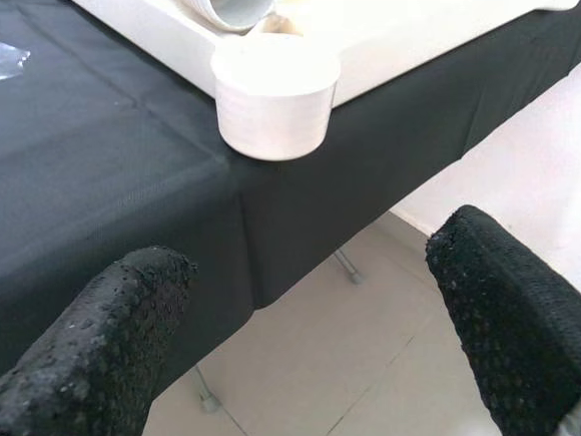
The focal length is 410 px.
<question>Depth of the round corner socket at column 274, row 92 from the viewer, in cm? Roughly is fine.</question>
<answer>~17 cm</answer>
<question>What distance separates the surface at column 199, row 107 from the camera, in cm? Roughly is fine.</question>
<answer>~22 cm</answer>
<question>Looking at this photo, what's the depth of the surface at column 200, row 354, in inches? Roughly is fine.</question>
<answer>~9 in</answer>
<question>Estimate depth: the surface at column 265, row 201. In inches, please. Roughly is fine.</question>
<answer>~8 in</answer>
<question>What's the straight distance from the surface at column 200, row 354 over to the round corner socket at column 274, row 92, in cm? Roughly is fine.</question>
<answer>~15 cm</answer>
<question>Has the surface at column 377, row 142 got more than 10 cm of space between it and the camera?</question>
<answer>yes</answer>
